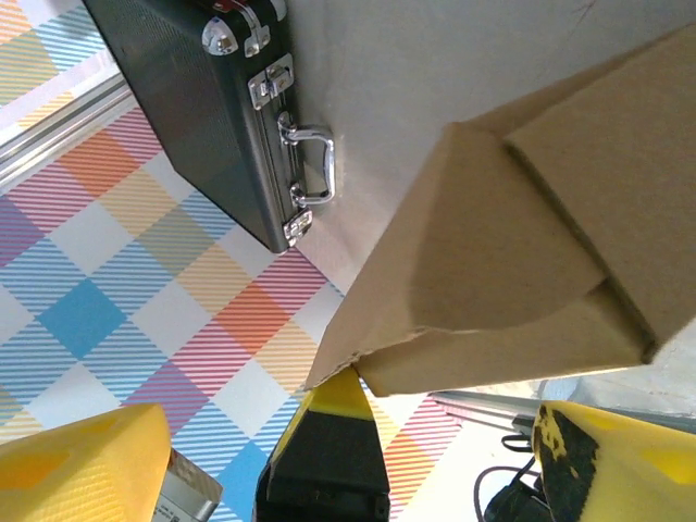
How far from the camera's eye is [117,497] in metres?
0.075

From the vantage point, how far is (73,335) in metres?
0.620

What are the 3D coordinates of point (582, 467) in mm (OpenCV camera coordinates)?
(42, 36, 75)

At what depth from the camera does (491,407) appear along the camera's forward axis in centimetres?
57.0

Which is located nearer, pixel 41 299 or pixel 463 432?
pixel 41 299

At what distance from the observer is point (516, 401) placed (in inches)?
19.61

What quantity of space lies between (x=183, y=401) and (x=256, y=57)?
527 mm

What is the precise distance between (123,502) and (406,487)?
2.351 feet

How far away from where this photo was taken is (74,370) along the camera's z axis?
2.001 ft

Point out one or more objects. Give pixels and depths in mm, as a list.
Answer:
- paper box (522, 239): 85 mm
- black case (196, 120): 371 mm

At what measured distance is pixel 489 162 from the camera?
8.8cm

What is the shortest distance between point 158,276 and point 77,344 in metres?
0.146

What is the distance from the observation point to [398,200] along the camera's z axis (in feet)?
1.198

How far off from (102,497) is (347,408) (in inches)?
5.45

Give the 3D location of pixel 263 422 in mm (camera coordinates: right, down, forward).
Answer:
(-123, 248, 660)

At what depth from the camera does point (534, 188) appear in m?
0.087

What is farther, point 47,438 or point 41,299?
point 41,299

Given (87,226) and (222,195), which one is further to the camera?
(87,226)
